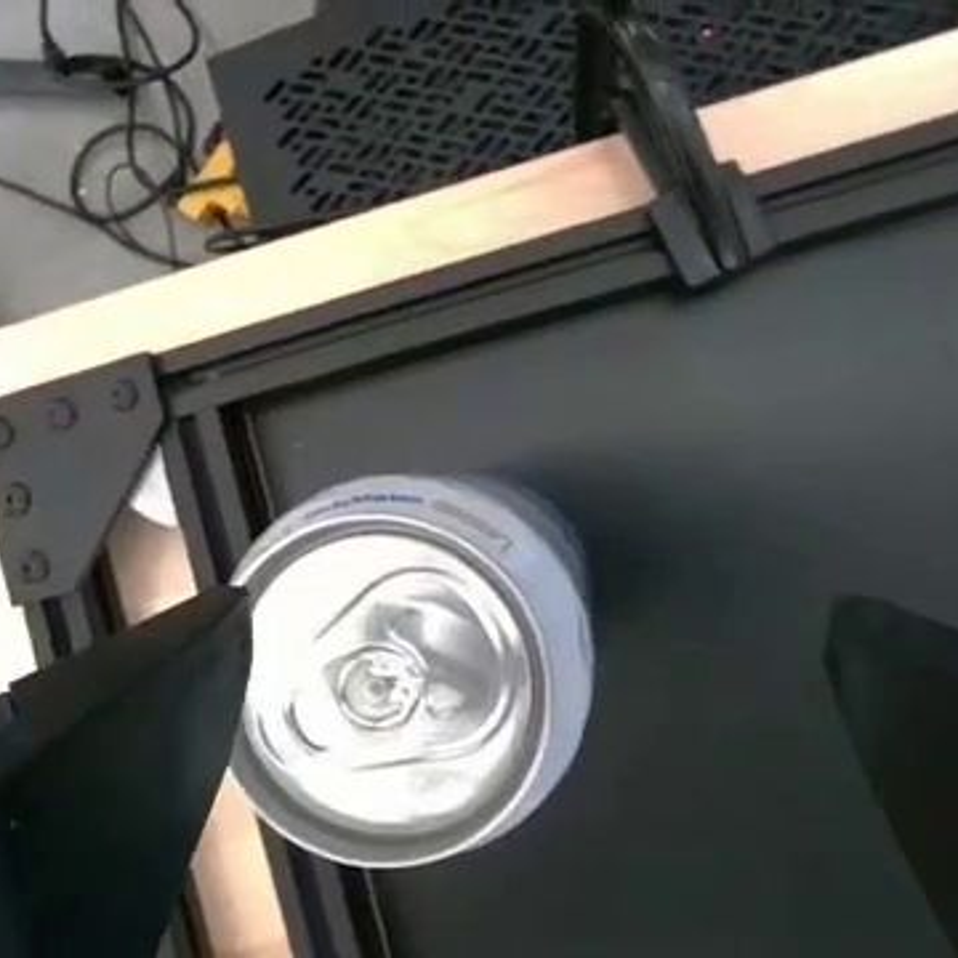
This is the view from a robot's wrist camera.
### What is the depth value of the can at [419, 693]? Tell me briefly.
Maybe 125 mm.

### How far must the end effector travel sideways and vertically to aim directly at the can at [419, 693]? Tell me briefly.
The move is 17 mm left and 16 mm down.

